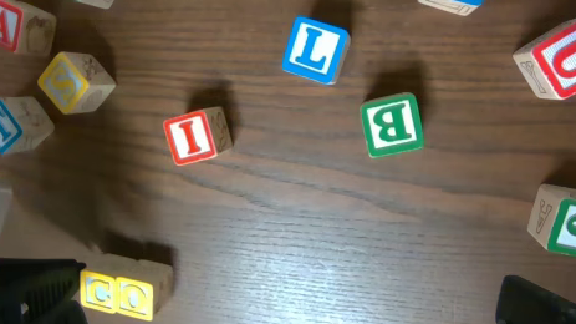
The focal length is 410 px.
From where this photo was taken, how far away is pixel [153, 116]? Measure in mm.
Estimated at 285 millimeters.
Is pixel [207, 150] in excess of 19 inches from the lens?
nope
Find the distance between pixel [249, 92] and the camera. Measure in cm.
That's 26.7 centimeters.
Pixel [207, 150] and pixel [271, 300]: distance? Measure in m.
approx 0.123 meters
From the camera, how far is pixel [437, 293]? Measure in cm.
Approximately 26.4 centimeters.
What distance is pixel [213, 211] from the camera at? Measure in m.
0.288 meters or so.
